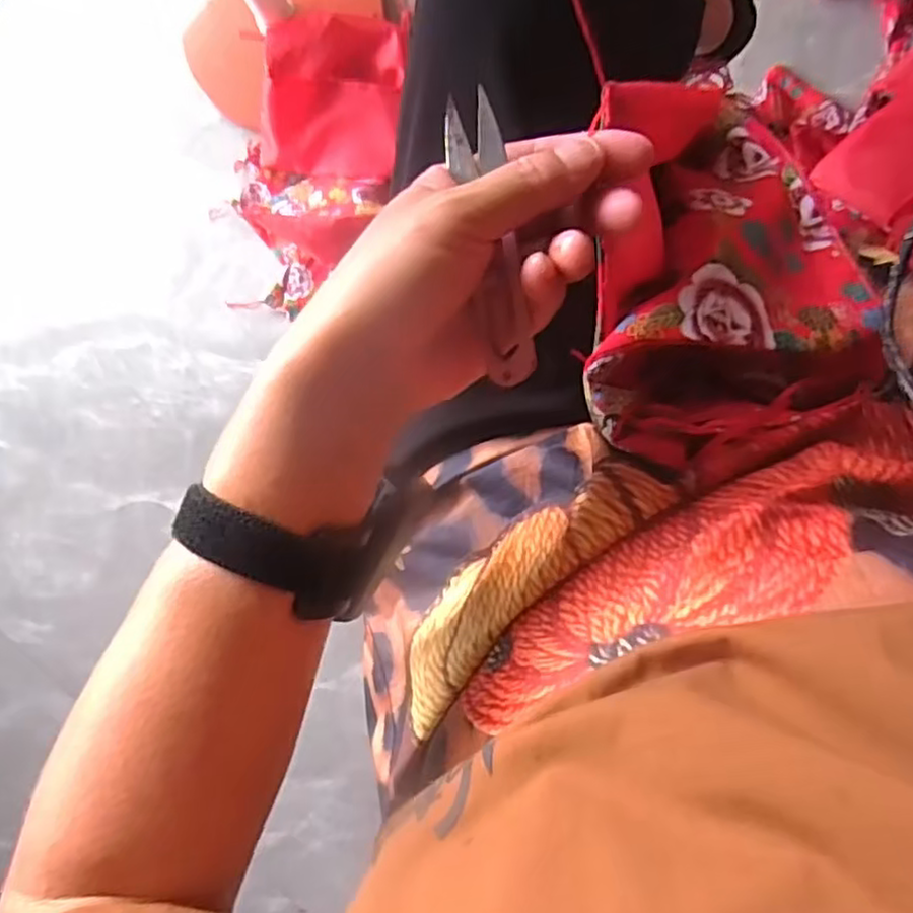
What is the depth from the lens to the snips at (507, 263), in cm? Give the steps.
Opposite edges: (454, 102), (513, 386)
Real size across the line of sight: about 10.9 cm
Apparent size = sqrt((513 - 454)^2 + (386 - 102)^2) = 290 px
Focal length: about 710 px
Distance from the camera = focal length * real size / apparent size = 710 * 10.9 / 290 = 26.7 cm
